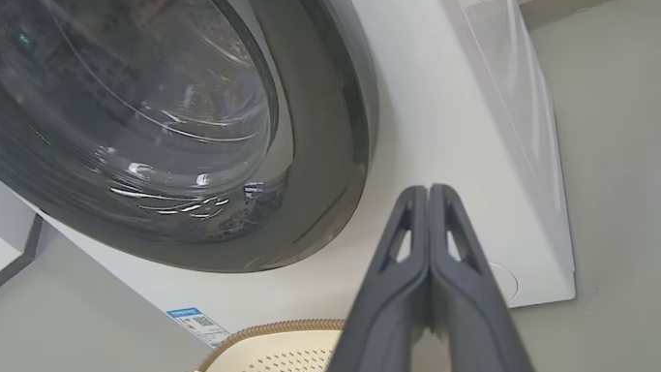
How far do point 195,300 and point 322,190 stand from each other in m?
0.372

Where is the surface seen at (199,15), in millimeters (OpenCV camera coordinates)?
(-104, -138, 387)

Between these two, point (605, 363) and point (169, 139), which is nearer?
point (605, 363)

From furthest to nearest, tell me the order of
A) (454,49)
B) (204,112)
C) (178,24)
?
(204,112)
(178,24)
(454,49)

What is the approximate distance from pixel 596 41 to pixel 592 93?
138mm

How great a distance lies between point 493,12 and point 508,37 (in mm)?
53

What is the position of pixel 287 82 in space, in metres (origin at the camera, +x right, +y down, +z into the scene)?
(-0.029, -0.074, 0.340)

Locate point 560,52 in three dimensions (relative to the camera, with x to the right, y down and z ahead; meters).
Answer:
(0.416, -0.237, 0.775)

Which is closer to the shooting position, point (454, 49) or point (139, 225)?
point (454, 49)

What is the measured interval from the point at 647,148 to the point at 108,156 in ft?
2.095

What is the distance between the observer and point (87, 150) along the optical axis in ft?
1.752

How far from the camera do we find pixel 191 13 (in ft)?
1.279

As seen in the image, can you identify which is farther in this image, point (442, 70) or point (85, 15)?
point (85, 15)

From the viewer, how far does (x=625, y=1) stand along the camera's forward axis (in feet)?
2.573

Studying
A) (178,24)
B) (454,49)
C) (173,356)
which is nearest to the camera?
(454,49)

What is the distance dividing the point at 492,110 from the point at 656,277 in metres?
0.274

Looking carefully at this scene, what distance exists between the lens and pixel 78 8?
0.429m

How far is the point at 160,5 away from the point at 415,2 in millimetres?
218

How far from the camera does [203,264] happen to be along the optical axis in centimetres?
52.1

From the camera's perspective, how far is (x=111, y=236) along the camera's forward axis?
551 millimetres

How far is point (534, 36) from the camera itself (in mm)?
856

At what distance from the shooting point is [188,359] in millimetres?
834

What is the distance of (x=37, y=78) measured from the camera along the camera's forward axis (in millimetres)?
499
